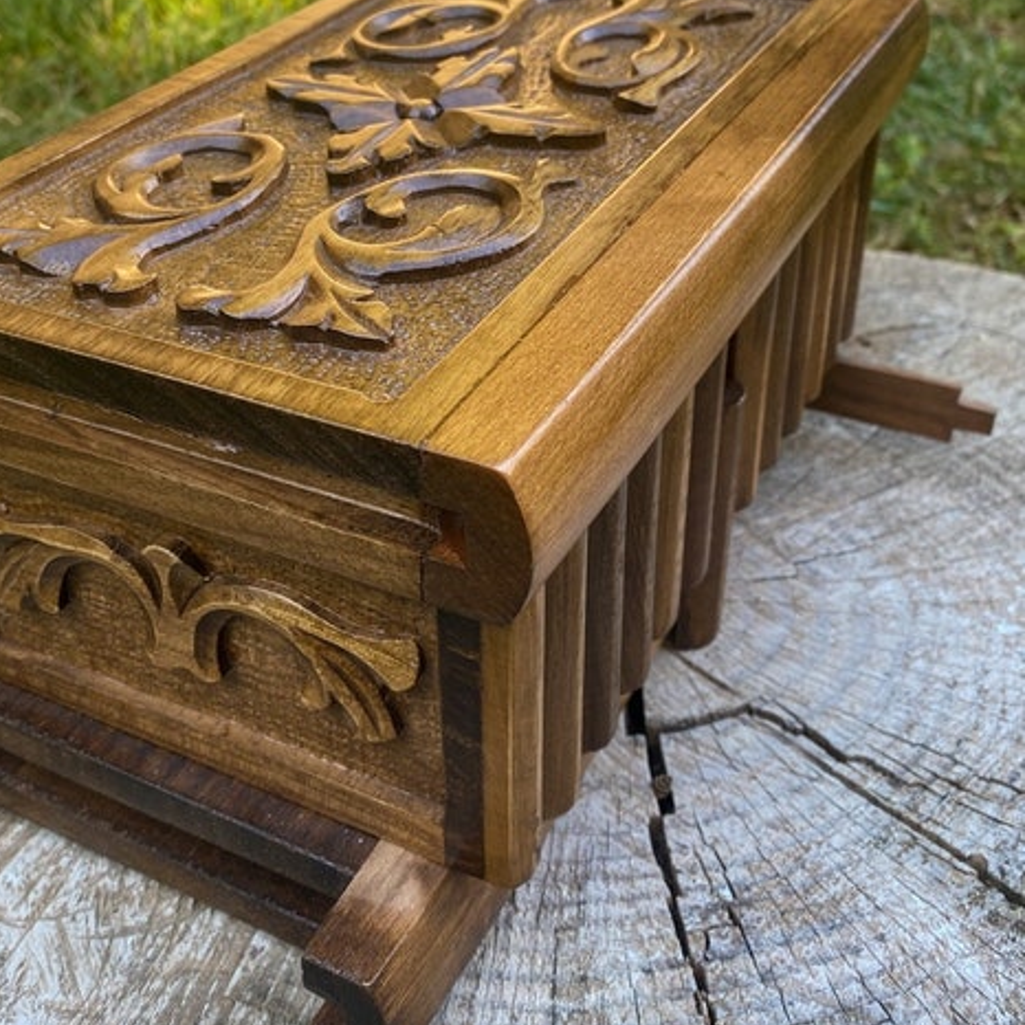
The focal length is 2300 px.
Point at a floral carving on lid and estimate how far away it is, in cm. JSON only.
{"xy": [427, 111], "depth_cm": 46.7}
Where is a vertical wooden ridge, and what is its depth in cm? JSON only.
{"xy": [513, 742], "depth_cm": 38.3}
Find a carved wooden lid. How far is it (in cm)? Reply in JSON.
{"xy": [412, 214], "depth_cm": 42.8}
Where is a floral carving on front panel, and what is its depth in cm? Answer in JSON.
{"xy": [205, 616], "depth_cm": 40.6}
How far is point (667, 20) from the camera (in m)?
0.51
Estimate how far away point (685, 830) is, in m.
0.43
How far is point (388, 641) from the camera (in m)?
0.39
